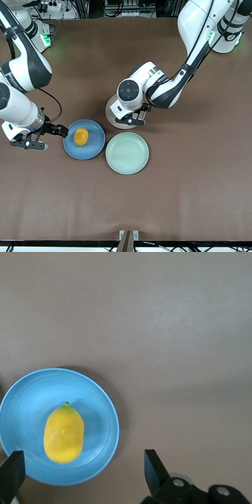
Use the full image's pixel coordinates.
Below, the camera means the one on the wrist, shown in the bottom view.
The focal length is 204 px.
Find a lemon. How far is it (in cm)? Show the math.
Location: (64, 433)
Opposite edges: (60, 463), (67, 403)
Span in the image = √((67 − 60)² + (463 − 403)²) = 60 px
Real span ≈ 8.8 cm
Depth = focal length × real span / span in the image = 204 × 8.8 / 60 = 29.9 cm
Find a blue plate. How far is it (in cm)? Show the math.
Location: (23, 419)
Opposite edges: (15, 382), (102, 469)
Span in the image = √((102 − 15)² + (469 − 382)²) = 123 px
Real span ≈ 19.6 cm
Depth = focal length × real span / span in the image = 204 × 19.6 / 123 = 32.5 cm
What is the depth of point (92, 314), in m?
0.317
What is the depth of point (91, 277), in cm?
30.9
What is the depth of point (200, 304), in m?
0.303
